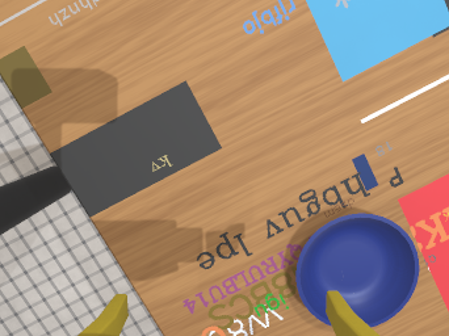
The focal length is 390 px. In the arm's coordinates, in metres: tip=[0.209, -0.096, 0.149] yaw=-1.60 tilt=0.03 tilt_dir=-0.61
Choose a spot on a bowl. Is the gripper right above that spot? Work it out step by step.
Bowl: pixel (359, 268)
Spot straight below the gripper: (226, 221)
Gap right in the picture ≈ 0.098 m
Gap up in the picture ≈ -0.036 m
Picture right, in the arm's axes = (cos(yaw), sin(yaw)) = (cos(-1.60), sin(-1.60)) = (-0.029, -1.000)
Picture up, in the arm's axes = (-sin(yaw), cos(yaw)) = (1.000, -0.029)
Move = gap right · picture right + gap up · picture up = 0.098 · (-0.029, -1.000) + (-0.036) · (1.000, -0.029) = (-0.039, -0.097) m
Target = tip + move = (0.209, -0.096) + (-0.039, -0.097) = (0.170, -0.193) m
Length of the move = √((-0.039)² + (-0.097)²) = 0.105 m
Lined up (within 0.02 m)? 0.105 ≥ 0.02, so no
